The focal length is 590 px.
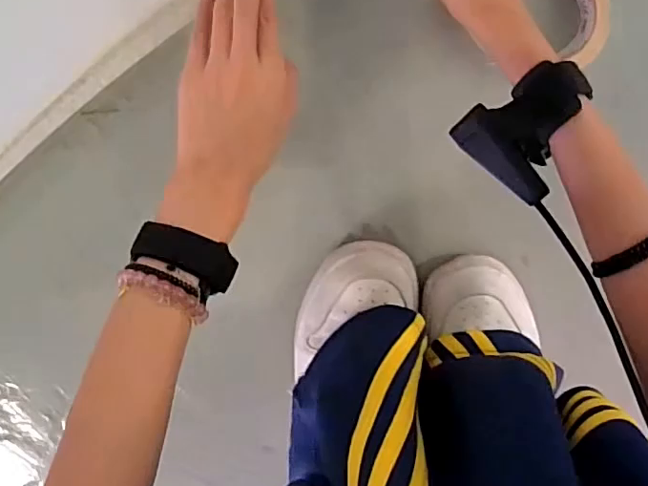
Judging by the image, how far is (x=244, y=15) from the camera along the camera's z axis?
1.105 ft

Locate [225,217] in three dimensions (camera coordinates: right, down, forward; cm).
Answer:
(-6.0, -1.6, 35.5)

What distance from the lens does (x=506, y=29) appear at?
0.308m

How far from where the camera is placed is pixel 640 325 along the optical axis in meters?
0.287

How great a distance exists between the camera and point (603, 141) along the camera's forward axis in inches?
11.64

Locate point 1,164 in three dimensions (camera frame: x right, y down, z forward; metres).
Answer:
(-0.254, -0.061, 0.409)

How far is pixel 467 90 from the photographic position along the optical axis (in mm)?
424

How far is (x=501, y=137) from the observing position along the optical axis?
33.7 centimetres

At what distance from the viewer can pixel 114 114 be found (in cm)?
44.3

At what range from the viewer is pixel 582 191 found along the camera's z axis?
0.309 m

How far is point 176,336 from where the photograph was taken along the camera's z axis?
1.015ft
